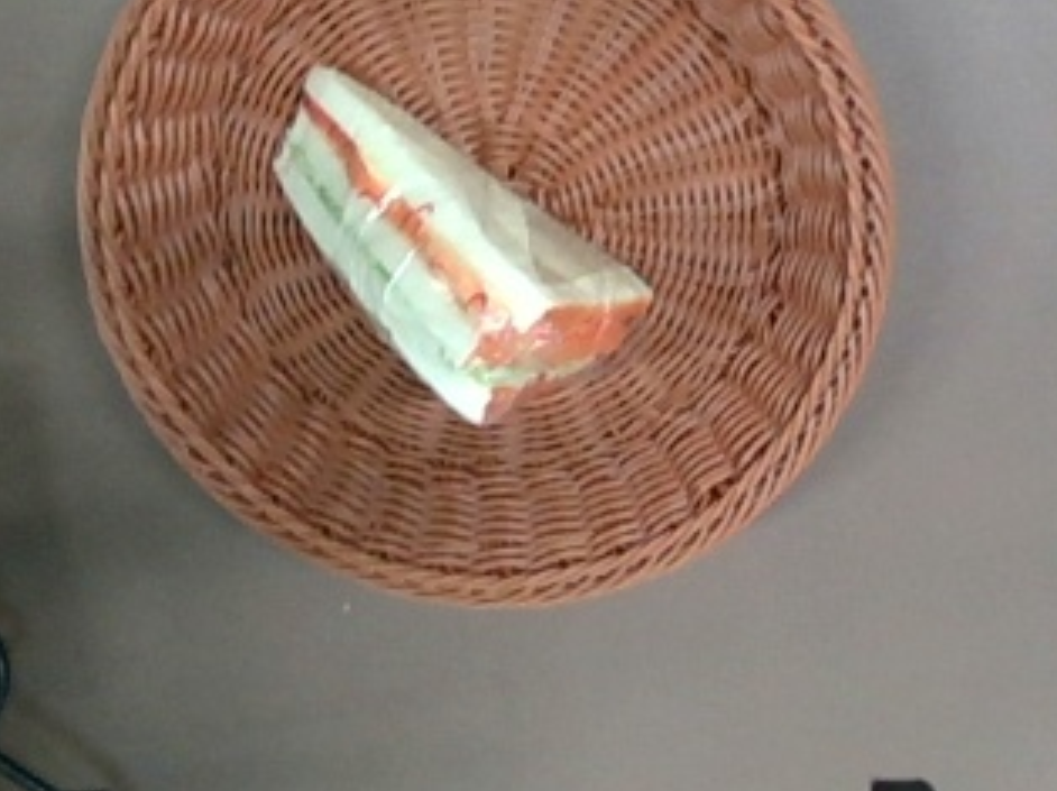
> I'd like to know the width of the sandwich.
roughly 69 mm
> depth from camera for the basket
roughly 482 mm
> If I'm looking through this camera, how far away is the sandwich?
roughly 442 mm
